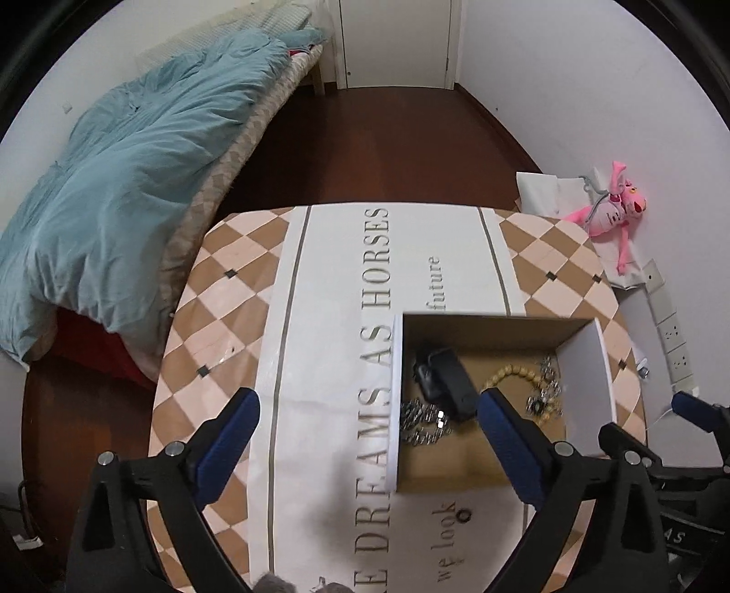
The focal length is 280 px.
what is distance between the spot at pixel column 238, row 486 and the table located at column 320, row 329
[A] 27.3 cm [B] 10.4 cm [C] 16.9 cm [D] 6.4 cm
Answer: C
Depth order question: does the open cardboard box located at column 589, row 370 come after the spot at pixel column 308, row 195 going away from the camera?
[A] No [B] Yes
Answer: A
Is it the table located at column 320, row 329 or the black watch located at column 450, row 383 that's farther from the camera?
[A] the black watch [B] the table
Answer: B
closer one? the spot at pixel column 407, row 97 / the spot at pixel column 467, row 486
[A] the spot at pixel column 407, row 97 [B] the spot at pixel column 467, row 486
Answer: B
